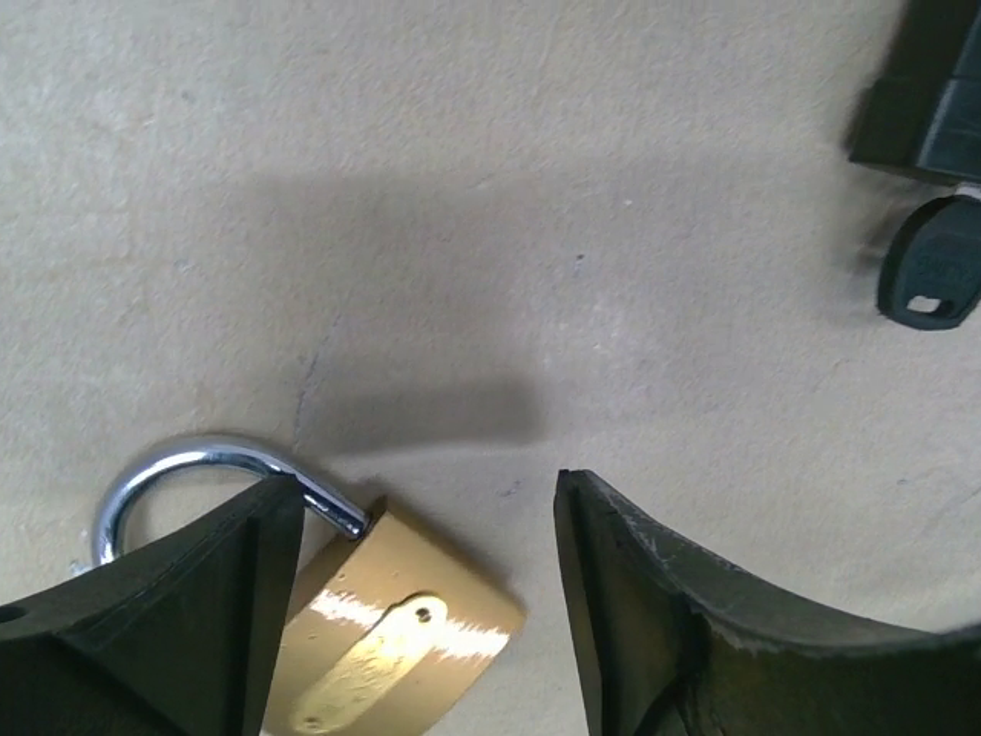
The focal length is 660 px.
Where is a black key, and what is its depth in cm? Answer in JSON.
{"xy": [949, 241], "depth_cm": 13.7}
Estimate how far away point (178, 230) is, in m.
0.129
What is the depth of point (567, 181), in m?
0.137
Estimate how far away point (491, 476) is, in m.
0.166
